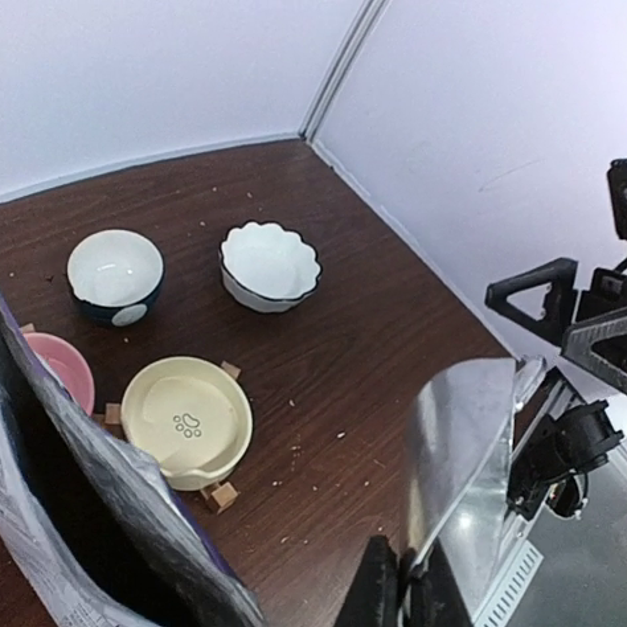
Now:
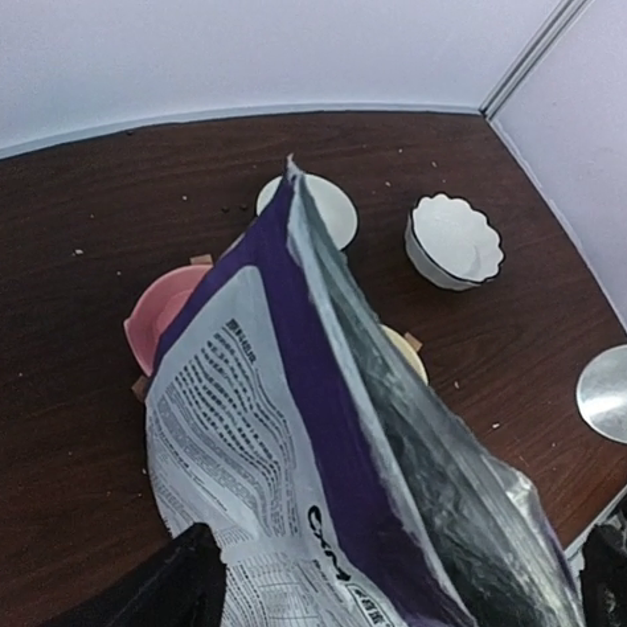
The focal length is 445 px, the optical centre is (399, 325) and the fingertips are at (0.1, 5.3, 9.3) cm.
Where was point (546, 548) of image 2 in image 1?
[188, 522]
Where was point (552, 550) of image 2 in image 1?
[194, 525]
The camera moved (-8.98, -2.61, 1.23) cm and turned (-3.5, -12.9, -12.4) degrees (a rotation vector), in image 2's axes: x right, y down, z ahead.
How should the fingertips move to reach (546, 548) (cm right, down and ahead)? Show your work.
In image 1: (188, 522)
Lens distortion: too large to triangulate
Depth by eye ≈ 11.2 cm
Right of the camera ≈ 4.2 cm
Down from the camera ≈ 6.4 cm
From the fingertips = (right, down, depth) - fingertips = (4.2, 6.4, 11.2) - (0.1, 5.3, 9.3) = (4.1, 1.1, 1.9) cm
Would the fingertips close on that exact spot? maybe
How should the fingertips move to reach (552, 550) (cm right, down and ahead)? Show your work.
In image 1: (194, 525)
Lens distortion: too large to triangulate
Depth by eye ≈ 11.2 cm
Right of the camera ≈ 4.4 cm
Down from the camera ≈ 6.5 cm
From the fingertips = (right, down, depth) - fingertips = (4.4, 6.5, 11.2) - (0.1, 5.3, 9.3) = (4.3, 1.2, 1.9) cm
Would the fingertips close on that exact spot? no
